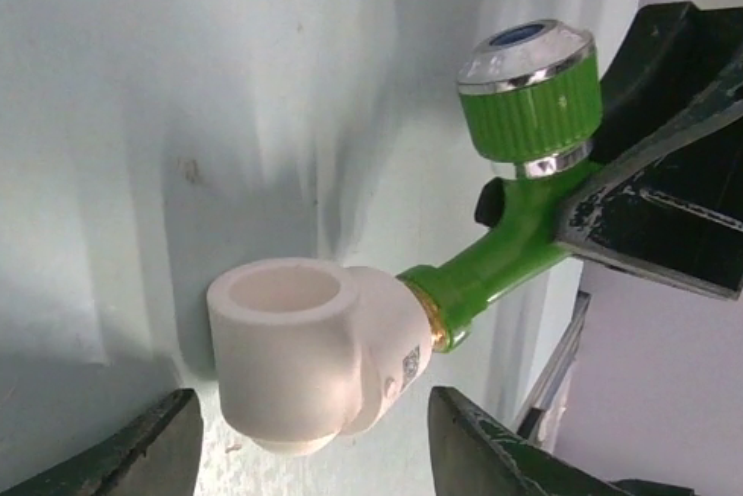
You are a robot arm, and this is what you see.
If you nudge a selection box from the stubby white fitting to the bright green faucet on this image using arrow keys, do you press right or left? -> right
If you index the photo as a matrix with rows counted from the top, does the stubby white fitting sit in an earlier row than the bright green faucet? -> no
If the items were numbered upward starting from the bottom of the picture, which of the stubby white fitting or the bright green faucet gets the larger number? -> the bright green faucet
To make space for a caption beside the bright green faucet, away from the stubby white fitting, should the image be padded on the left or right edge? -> right
